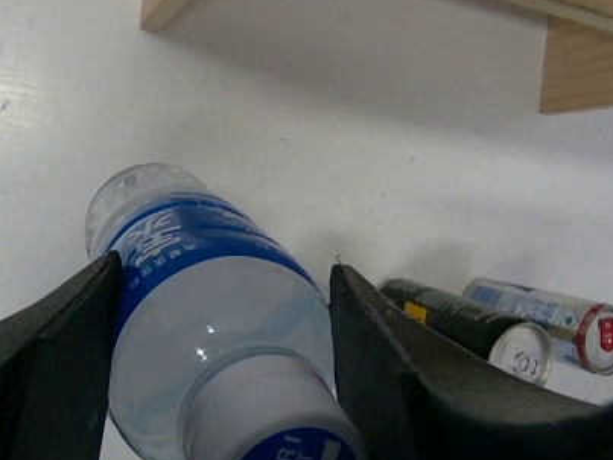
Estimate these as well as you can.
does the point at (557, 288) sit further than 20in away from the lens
yes
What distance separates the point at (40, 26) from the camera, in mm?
388mm
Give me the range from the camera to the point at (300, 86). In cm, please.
47.6cm
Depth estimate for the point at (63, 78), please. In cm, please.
39.8cm
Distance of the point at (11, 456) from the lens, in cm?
7.5cm
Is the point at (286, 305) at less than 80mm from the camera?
no
